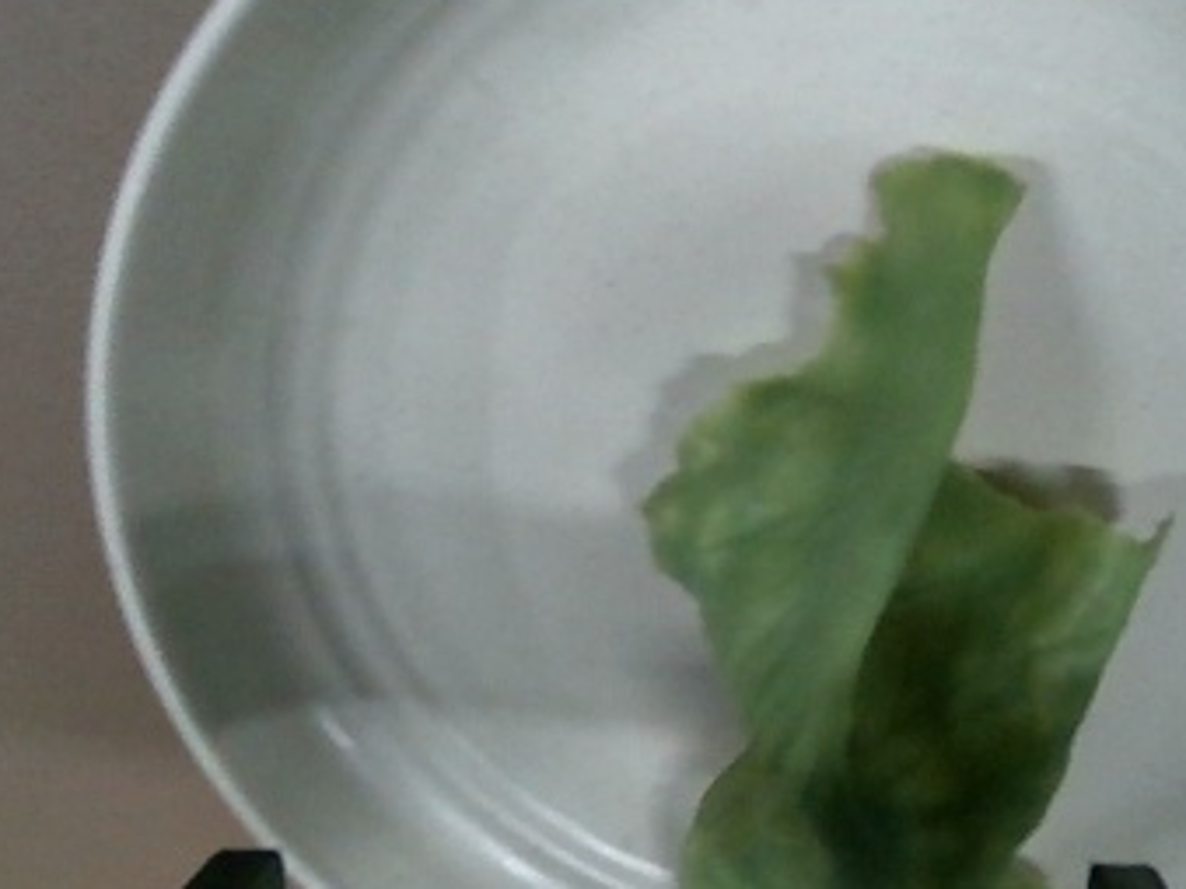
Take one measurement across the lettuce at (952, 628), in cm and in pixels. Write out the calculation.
Real span ≈ 5.4 cm
Endpoints: (668, 574), (1108, 659)
Span in pixels = √((1108 - 668)² + (659 - 574)²) = 448 px
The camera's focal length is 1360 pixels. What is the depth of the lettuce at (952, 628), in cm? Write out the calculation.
Depth = focal length × real span / span in pixels = 1360 × 5.4 / 448 = 16.4 cm
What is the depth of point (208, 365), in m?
0.172
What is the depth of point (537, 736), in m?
0.207
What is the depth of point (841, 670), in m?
0.152
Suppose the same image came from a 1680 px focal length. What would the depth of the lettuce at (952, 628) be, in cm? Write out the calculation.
Depth = focal length × real span / span in pixels = 1680 × 5.4 / 448 = 20.2 cm
